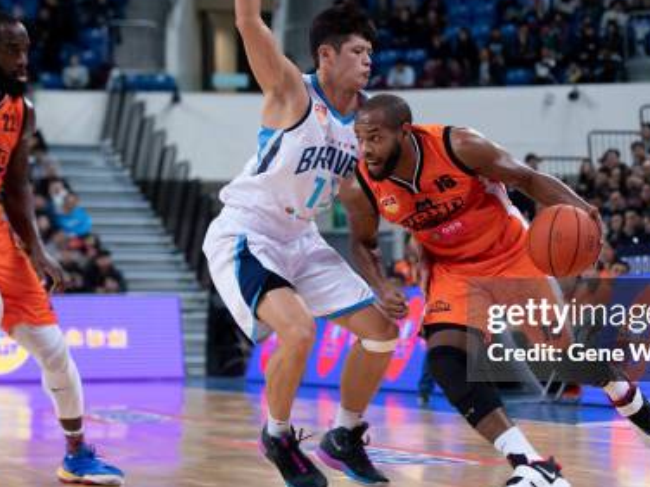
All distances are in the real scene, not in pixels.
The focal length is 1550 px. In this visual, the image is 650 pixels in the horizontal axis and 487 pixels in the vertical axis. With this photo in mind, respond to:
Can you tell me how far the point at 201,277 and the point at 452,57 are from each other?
580cm

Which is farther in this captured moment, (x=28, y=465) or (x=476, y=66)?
(x=476, y=66)

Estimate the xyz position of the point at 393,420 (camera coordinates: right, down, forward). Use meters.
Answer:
(0.52, 1.35, 11.86)

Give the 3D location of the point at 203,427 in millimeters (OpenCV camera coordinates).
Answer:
(-882, 1334, 11304)

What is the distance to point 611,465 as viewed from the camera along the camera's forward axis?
8196 millimetres

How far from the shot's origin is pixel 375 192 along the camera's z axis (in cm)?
685

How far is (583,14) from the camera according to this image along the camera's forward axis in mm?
25033

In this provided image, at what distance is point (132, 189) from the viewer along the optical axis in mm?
24796

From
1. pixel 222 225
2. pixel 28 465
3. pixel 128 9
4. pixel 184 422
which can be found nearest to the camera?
pixel 222 225

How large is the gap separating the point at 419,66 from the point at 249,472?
18180 mm

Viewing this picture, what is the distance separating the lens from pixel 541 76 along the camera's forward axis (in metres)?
24.0

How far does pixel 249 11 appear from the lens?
6521 mm

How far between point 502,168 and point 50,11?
2099cm

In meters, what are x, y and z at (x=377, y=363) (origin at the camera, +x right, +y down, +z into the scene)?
(0.24, 0.55, 7.17)

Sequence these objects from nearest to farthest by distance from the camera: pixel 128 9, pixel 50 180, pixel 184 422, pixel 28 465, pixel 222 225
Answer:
pixel 222 225, pixel 28 465, pixel 184 422, pixel 50 180, pixel 128 9

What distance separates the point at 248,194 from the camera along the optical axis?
697 centimetres

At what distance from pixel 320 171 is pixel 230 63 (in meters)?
25.1

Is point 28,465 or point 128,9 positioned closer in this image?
point 28,465

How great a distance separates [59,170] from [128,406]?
453 inches

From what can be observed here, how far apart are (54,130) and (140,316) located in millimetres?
7048

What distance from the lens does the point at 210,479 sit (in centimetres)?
775

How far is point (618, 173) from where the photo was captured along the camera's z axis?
18.4 m
